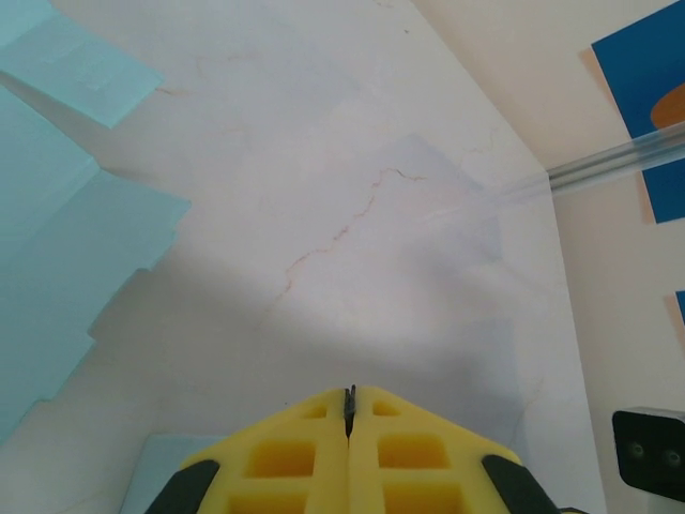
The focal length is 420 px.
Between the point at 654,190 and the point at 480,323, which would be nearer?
the point at 480,323

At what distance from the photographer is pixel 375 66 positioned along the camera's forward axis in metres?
0.35

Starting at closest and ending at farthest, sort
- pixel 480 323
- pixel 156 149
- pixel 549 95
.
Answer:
1. pixel 156 149
2. pixel 480 323
3. pixel 549 95

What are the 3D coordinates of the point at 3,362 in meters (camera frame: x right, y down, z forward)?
(-0.091, 0.028, 0.111)

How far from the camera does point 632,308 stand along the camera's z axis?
2.127ft

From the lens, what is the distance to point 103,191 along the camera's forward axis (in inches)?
6.12

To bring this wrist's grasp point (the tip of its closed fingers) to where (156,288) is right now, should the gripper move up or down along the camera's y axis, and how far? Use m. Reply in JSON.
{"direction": "up", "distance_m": 0.022}

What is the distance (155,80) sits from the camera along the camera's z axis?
0.533ft

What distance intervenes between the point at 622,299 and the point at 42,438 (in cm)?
75.4

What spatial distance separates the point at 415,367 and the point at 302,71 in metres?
0.21

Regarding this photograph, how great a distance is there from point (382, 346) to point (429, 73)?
302 mm

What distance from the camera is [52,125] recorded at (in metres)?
0.15

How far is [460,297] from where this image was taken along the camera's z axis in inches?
14.45

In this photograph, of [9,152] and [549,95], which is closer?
[9,152]

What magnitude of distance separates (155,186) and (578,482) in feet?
1.80

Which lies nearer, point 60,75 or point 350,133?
point 60,75

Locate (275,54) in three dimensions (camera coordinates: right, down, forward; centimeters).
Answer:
(-4.1, -12.4, 25.6)

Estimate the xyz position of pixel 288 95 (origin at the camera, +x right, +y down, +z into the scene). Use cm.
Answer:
(-3.3, -9.8, 25.6)

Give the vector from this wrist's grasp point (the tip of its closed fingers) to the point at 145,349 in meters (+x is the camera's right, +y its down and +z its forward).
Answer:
(-0.077, 0.001, 0.065)

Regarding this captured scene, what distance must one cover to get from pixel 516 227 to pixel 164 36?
45.2 centimetres

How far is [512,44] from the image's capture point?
0.51 metres

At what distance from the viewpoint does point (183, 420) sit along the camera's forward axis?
164mm

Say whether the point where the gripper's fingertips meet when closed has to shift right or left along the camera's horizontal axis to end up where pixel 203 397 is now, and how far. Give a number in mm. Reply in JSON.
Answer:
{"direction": "left", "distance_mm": 59}

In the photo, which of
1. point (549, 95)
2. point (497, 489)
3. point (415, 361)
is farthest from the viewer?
point (549, 95)

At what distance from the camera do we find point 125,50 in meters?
0.18

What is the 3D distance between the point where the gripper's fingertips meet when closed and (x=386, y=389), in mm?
177

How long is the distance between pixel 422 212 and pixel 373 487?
30.7 centimetres
